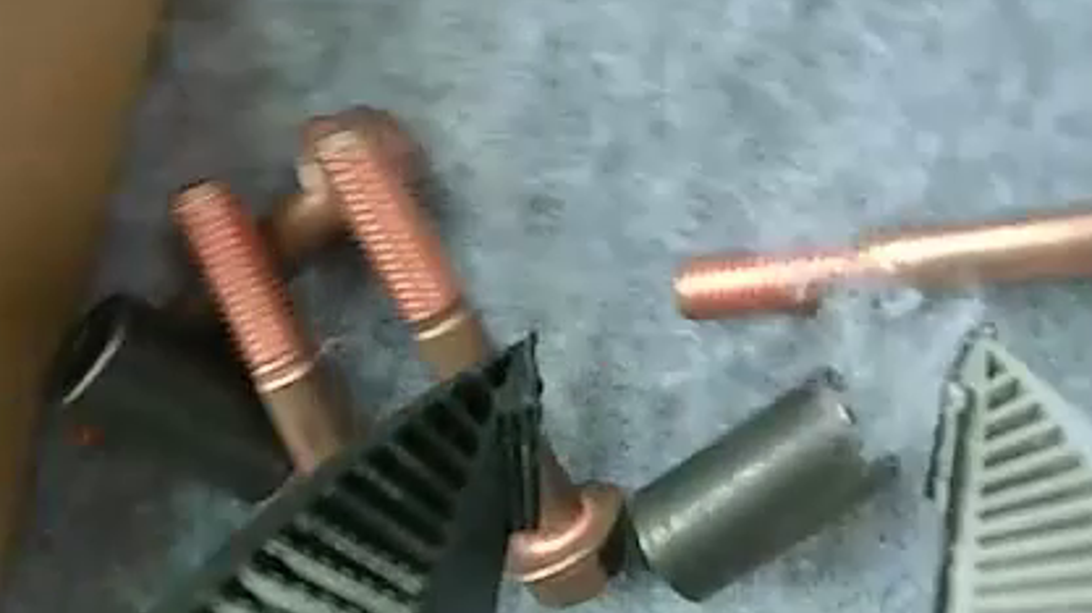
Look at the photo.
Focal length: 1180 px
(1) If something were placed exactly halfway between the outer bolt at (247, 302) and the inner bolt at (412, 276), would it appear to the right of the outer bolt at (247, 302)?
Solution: yes
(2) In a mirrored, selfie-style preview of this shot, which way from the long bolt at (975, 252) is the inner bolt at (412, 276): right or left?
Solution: right
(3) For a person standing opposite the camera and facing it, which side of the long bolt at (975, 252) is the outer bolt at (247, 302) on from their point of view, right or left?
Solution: right
